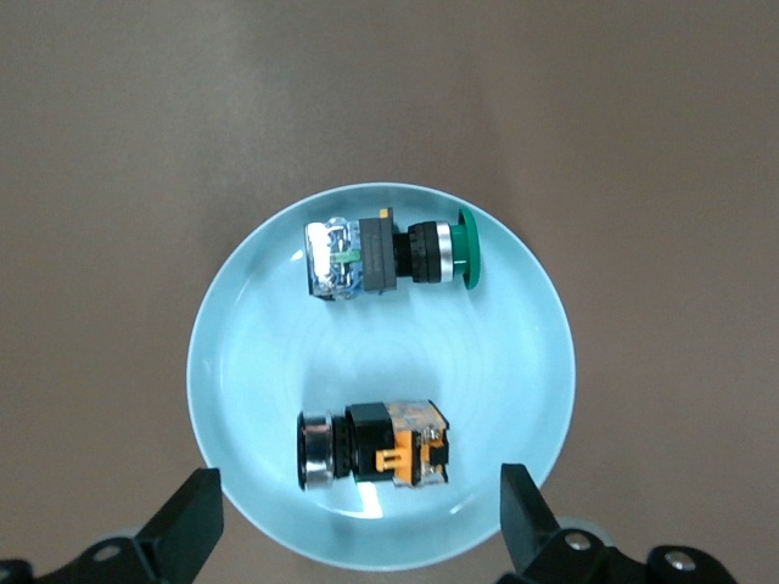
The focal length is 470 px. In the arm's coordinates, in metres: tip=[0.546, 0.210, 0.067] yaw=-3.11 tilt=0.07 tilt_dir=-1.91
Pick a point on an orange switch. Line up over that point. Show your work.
Orange switch: at (377, 445)
Spot straight below the gripper: (367, 438)
Gap right in the image: about 0.004 m
Gap up in the image: about -0.003 m
Image right, in the arm's axes = (cos(yaw), sin(yaw)) = (cos(-3.11), sin(-3.11)) = (-1.000, -0.032)
Image up, in the arm's axes = (-sin(yaw), cos(yaw)) = (0.032, -1.000)
Move = gap right * image right + gap up * image up = 0.004 * (-1.000, -0.032) + (-0.003) * (0.032, -1.000) = (-0.004, 0.003) m
Goal = tip + move = (0.546, 0.210) + (-0.004, 0.003) = (0.542, 0.213) m
Distance to move = sqrt((-0.004)^2 + 0.003^2) = 0.005 m
Lined up already (within 0.02 m)? 0.005 < 0.02, so yes
